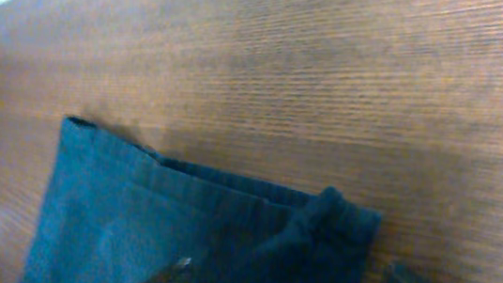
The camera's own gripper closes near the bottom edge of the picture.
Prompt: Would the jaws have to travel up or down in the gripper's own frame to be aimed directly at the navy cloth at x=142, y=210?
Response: down

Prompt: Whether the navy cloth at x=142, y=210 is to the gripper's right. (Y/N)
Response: N

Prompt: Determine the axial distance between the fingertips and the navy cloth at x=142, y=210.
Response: 7.4 centimeters

